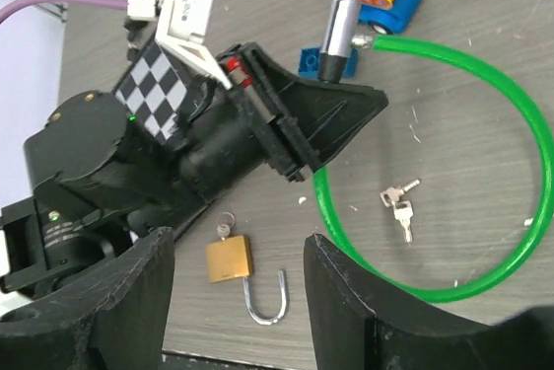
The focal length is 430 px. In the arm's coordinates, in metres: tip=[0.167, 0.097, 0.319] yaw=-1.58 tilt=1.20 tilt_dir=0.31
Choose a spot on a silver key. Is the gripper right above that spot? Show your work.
Silver key: at (402, 207)
Going straight down, the gripper lands at: (456, 264)
Error right in the image ≈ -0.045 m
Error up in the image ≈ 0.057 m
Image right, in the arm's axes = (cos(yaw), sin(yaw)) = (cos(-1.58), sin(-1.58)) = (-0.009, -1.000)
Image up, in the arm's axes = (-sin(yaw), cos(yaw)) = (1.000, -0.009)
Move = error right * image right + error up * image up = -0.045 * (-0.009, -1.000) + 0.057 * (1.000, -0.009) = (0.057, 0.044) m
New position = tip + move = (0.167, 0.097) + (0.057, 0.044) = (0.224, 0.141) m
Distance to move = sqrt(0.057^2 + 0.044^2) = 0.072 m
Lined up (within 0.02 m)? 0.072 >= 0.02, so no
